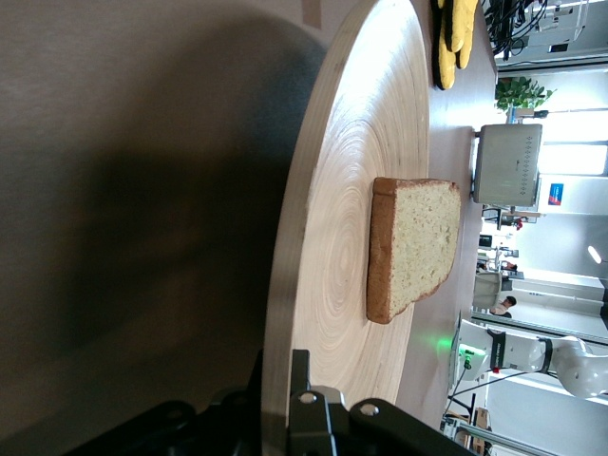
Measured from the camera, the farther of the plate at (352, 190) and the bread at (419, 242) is the bread.
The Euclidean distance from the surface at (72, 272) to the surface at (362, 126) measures 0.166 m.
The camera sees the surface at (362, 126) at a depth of 0.217 m.
